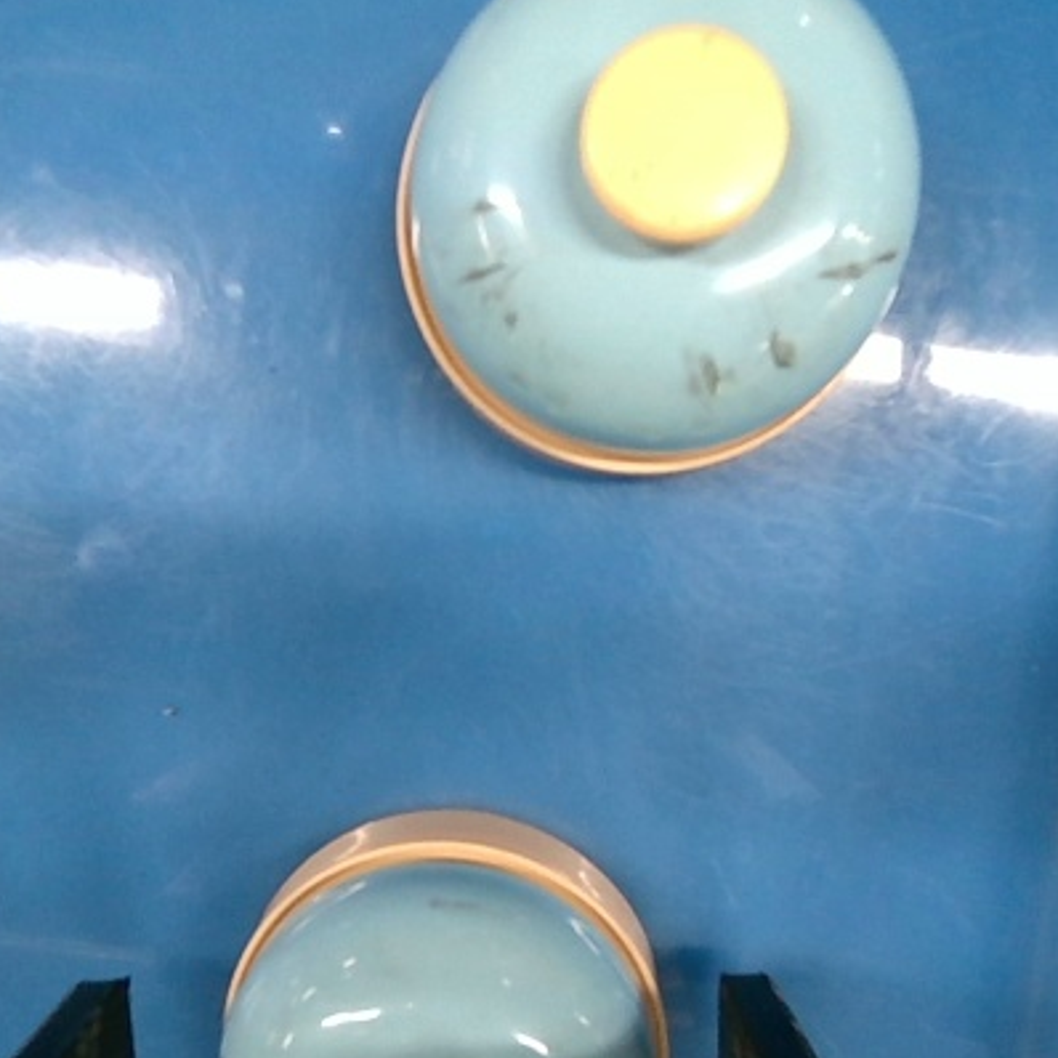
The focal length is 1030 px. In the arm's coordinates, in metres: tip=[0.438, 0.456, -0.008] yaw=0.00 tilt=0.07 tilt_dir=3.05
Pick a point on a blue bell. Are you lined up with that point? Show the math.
Blue bell: at (442, 1035)
Where the gripper would land: (425, 998)
Offset right in the picture ≈ 0.007 m
Offset up in the picture ≈ 0.017 m (measured parallel to the ground, though from here the point appears below the landing spot)
Picture right, in the arm's axes = (cos(yaw), sin(yaw)) = (cos(0.00), sin(0.00)) = (1.000, 0.000)
Picture up, in the arm's axes = (-sin(yaw), cos(yaw)) = (0.000, 1.000)
Move = offset right × picture right + offset up × picture up = 0.007 × (1.000, 0.000) + 0.017 × (0.000, 1.000) = (0.007, 0.017) m
New position = tip + move = (0.438, 0.456) + (0.007, 0.017) = (0.445, 0.473) m
Length of the move = √(0.007² + 0.017²) = 0.018 m
Lined up (within 0.02 m)? 0.018 < 0.02, so yes
